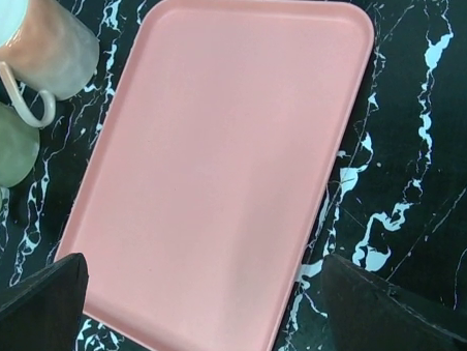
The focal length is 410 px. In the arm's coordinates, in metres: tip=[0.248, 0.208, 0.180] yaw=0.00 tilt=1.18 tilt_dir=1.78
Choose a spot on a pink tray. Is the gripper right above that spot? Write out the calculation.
Pink tray: at (193, 216)
Where the gripper would land: (306, 290)
Offset right in the picture ≈ -0.089 m
Offset up in the picture ≈ 0.063 m
Picture right, in the arm's axes = (cos(yaw), sin(yaw)) = (cos(0.00), sin(0.00)) = (1.000, 0.000)
Picture up, in the arm's axes = (-sin(yaw), cos(yaw)) = (0.000, 1.000)
Move = offset right * picture right + offset up * picture up = -0.089 * (1.000, 0.000) + 0.063 * (0.000, 1.000) = (-0.089, 0.063) m
Target = tip + move = (0.248, 0.208) + (-0.089, 0.063) = (0.159, 0.271) m
Distance to move = sqrt((-0.089)^2 + 0.063^2) = 0.109 m
Lined up (within 0.02 m)? 0.109 >= 0.02, so no
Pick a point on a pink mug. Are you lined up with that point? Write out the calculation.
Pink mug: at (36, 44)
Where the gripper would land: (306, 290)
Offset right in the picture ≈ -0.210 m
Offset up in the picture ≈ 0.221 m
Picture right, in the arm's axes = (cos(yaw), sin(yaw)) = (cos(0.00), sin(0.00)) = (1.000, 0.000)
Picture up, in the arm's axes = (-sin(yaw), cos(yaw)) = (0.000, 1.000)
Move = offset right * picture right + offset up * picture up = -0.210 * (1.000, 0.000) + 0.221 * (0.000, 1.000) = (-0.210, 0.221) m
Target = tip + move = (0.248, 0.208) + (-0.210, 0.221) = (0.038, 0.429) m
Distance to move = sqrt((-0.210)^2 + 0.221^2) = 0.305 m
Lined up (within 0.02 m)? 0.305 >= 0.02, so no
